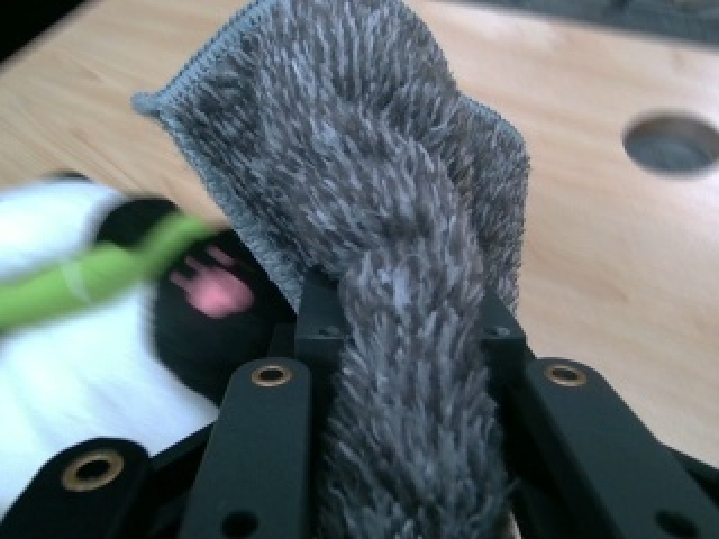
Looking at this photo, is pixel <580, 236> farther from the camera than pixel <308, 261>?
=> yes
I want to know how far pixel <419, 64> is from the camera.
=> roughly 10.5 centimeters
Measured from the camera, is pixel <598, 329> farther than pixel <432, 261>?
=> yes
